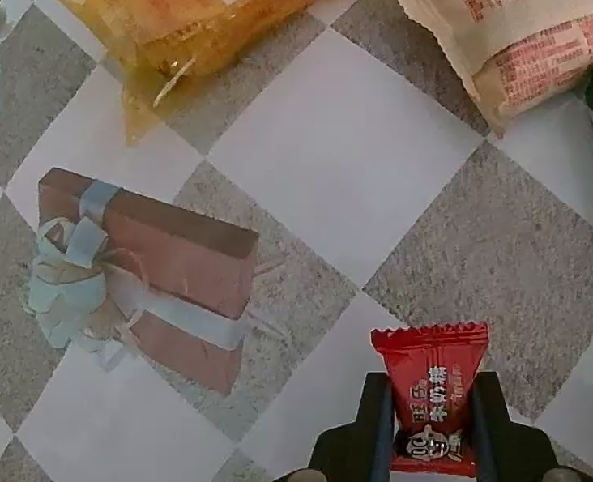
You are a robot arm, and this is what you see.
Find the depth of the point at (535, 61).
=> 12.3 cm
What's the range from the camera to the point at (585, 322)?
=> 13.2 cm
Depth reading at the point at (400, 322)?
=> 14.3 cm
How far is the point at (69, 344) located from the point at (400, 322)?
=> 11.5 cm
